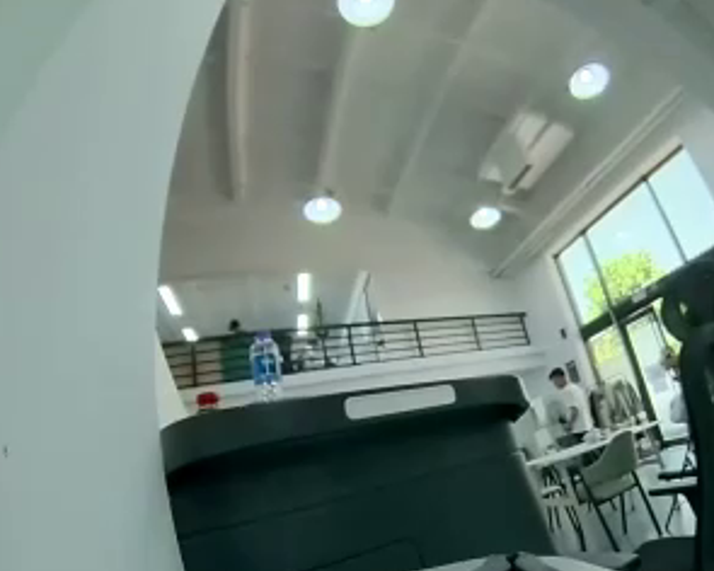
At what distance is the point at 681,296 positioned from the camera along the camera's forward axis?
1.635 feet

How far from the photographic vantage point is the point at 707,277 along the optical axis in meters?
0.494

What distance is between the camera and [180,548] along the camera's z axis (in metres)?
0.314

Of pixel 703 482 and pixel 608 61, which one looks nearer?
pixel 703 482

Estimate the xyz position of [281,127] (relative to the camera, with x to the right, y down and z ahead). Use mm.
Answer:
(-1080, -2151, 5240)

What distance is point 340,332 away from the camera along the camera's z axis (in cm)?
561.9

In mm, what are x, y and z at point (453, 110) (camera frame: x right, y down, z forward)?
(1108, -2312, 4611)

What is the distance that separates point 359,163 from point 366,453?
18.045 feet

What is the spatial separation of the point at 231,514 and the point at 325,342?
5286 millimetres

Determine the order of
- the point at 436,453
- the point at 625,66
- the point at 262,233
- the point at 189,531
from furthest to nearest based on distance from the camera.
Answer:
the point at 262,233
the point at 625,66
the point at 436,453
the point at 189,531

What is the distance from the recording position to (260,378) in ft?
2.751

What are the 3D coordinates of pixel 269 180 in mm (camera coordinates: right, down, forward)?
(-1351, -1604, 5954)

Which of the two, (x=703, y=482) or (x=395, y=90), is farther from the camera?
(x=395, y=90)

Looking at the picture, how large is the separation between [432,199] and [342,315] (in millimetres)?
2316

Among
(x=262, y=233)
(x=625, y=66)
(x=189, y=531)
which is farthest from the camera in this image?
(x=262, y=233)

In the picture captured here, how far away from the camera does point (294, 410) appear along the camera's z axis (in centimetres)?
33.3

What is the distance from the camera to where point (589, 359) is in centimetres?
482.3

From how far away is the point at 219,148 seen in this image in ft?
17.608

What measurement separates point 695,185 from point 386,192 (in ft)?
14.433

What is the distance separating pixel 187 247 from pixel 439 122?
3.896 metres

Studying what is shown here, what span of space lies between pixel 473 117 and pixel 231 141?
3189 millimetres

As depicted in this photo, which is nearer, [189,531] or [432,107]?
[189,531]

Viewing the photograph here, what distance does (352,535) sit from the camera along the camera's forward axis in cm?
33.2
